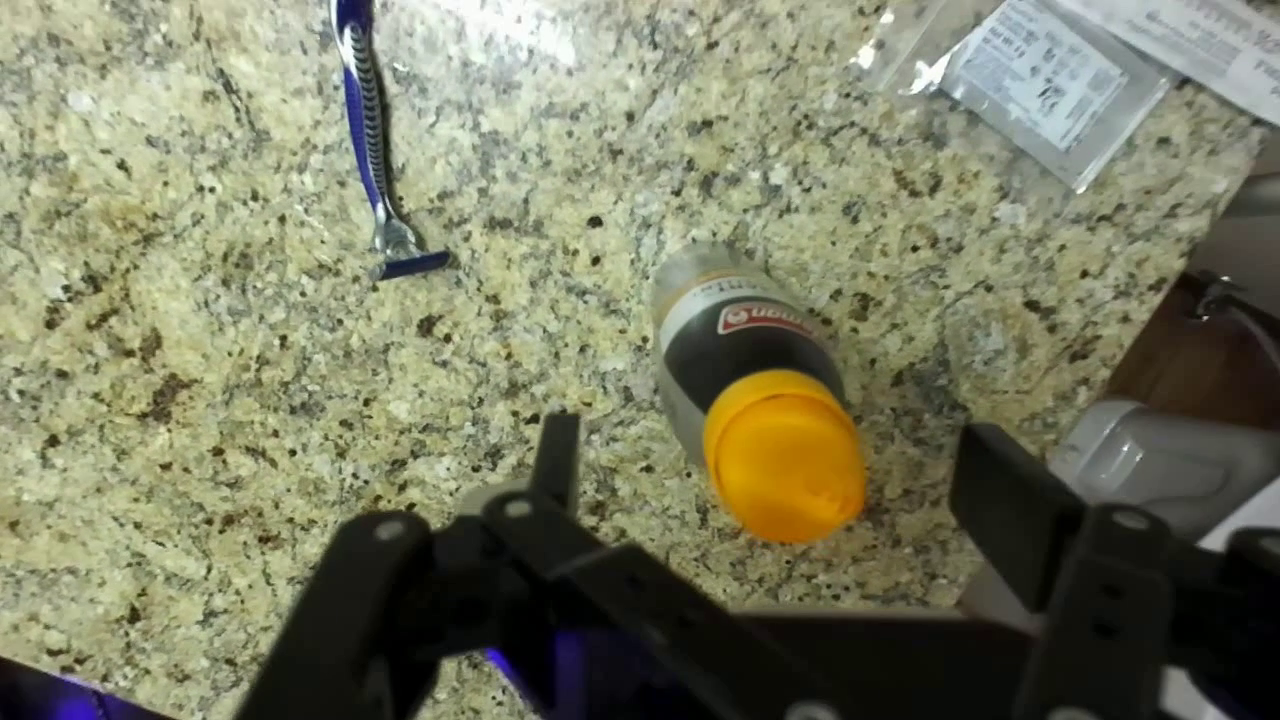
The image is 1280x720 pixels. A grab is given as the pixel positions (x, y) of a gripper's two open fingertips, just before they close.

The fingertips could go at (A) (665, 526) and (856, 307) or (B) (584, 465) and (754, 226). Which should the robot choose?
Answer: A

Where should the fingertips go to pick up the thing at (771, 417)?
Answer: [[662, 455], [863, 364]]

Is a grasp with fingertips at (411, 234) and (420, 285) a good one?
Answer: Yes

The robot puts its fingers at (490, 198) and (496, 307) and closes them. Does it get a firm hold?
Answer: No

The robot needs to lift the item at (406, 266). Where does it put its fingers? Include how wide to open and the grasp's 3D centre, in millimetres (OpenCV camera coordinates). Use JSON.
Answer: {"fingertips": [[382, 207], [447, 313]], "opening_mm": 53, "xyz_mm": [-100, -45, 326]}

